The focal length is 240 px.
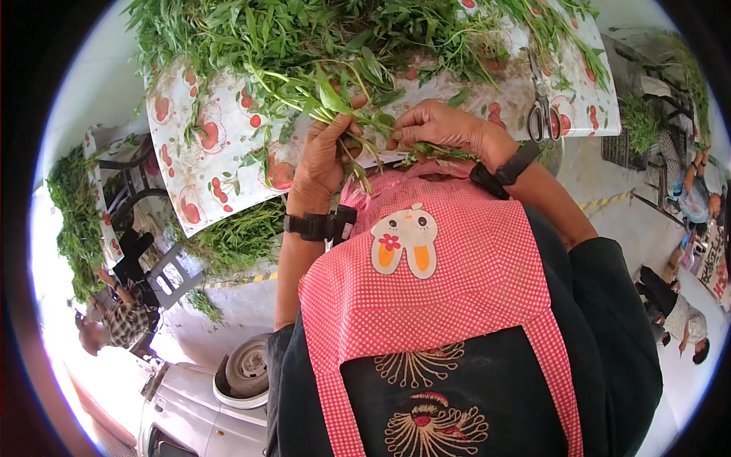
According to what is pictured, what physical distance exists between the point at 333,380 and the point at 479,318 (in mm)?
116

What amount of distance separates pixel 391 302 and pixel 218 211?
0.500 meters

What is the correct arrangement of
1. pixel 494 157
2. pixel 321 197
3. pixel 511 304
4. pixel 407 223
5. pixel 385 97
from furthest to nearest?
pixel 385 97
pixel 321 197
pixel 494 157
pixel 407 223
pixel 511 304

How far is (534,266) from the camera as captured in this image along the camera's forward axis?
15.3cm

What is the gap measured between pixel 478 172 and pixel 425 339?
0.262 m

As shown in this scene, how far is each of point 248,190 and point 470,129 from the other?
0.433 metres

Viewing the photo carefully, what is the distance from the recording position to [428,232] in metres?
0.221

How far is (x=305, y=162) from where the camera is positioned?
275 millimetres

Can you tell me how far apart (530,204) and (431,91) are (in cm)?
25.1

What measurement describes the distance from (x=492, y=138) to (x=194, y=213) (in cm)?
65.1

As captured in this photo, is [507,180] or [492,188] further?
[492,188]

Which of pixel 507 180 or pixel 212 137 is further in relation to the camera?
pixel 212 137

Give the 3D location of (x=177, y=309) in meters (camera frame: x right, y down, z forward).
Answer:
(-2.199, 0.805, 1.614)

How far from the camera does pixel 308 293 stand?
210 millimetres

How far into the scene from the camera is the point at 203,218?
45.6cm

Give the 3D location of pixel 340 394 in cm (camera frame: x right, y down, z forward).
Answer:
(-3.4, 11.7, 13.8)

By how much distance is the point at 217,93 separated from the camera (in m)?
0.326

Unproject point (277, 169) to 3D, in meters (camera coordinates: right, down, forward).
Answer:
(-0.212, -0.123, 0.409)

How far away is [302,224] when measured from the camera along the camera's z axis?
289 millimetres

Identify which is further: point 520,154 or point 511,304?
point 520,154

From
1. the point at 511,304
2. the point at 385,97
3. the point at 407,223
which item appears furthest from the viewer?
the point at 385,97

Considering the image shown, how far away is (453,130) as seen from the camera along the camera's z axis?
0.843ft

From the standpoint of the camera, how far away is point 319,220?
30.8 centimetres
